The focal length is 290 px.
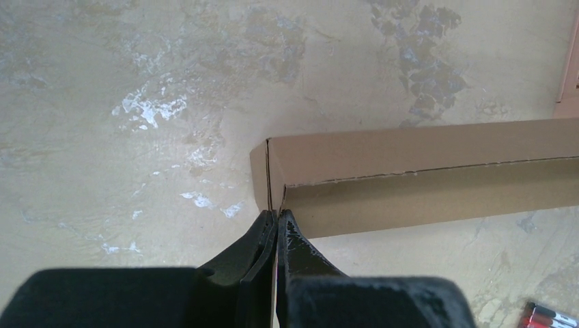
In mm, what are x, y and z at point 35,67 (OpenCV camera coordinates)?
(-269, -103, 302)

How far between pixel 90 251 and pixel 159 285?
37.3cm

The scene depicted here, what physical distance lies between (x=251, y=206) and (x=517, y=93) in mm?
401

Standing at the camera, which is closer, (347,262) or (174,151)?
(174,151)

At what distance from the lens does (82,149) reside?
1.037 ft

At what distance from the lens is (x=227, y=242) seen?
13.88 inches

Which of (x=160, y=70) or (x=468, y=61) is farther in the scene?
(x=468, y=61)

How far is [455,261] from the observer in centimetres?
41.2

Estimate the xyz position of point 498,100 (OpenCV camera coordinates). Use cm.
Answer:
(28.5, -9.3, 40.4)

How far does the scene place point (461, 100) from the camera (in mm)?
394

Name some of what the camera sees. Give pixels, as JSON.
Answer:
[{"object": "box", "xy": [410, 164]}]

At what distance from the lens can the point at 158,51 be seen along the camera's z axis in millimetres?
322

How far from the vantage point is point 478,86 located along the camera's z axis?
0.397m

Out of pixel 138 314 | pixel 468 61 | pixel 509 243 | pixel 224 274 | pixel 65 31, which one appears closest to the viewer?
pixel 138 314

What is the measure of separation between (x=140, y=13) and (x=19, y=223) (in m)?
0.261

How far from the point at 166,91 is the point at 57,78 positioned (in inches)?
4.32

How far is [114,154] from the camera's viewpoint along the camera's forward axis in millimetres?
322

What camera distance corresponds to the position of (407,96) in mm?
379
